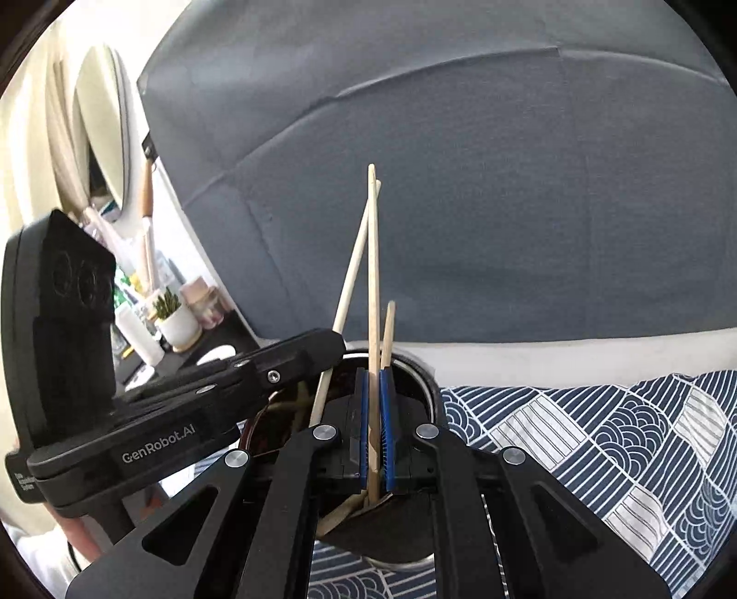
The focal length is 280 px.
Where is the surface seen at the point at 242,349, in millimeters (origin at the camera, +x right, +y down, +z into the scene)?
(-268, 92, 559)

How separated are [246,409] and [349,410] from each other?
0.036 metres

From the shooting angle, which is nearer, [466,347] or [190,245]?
[466,347]

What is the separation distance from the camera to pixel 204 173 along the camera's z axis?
0.348 meters

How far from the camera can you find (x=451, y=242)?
0.271m

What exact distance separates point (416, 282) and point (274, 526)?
29.6cm

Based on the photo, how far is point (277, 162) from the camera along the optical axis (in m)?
0.290

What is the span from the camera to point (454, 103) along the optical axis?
18.5cm

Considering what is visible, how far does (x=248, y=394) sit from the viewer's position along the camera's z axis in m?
0.091

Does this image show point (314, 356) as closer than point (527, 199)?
Yes

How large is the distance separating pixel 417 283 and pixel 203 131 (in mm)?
367

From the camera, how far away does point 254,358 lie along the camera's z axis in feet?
0.362

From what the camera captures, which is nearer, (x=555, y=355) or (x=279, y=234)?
(x=555, y=355)

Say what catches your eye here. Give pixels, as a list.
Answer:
- slanted chopstick (353,272)

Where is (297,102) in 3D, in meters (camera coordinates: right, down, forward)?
(-0.073, -0.212, 0.232)

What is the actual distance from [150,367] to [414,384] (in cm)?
58.5

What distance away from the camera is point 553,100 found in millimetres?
145

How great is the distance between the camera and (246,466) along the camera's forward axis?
0.062 metres
